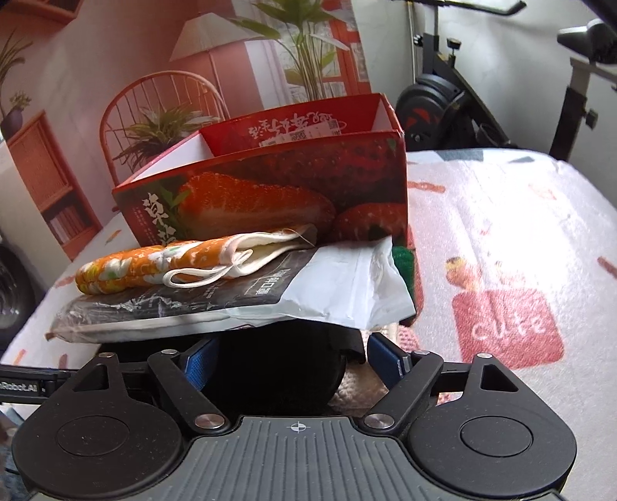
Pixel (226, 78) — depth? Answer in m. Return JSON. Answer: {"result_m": 0.713}
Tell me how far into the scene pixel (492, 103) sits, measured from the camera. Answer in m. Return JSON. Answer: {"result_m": 0.849}
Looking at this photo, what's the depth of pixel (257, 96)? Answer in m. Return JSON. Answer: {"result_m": 0.777}
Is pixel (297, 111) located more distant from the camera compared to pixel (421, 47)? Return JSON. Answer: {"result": false}
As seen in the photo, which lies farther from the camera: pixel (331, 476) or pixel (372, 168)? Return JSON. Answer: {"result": "pixel (372, 168)"}
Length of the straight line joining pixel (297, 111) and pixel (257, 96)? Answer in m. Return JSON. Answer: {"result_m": 0.507}
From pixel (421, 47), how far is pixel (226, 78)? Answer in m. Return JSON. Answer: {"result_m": 0.735}
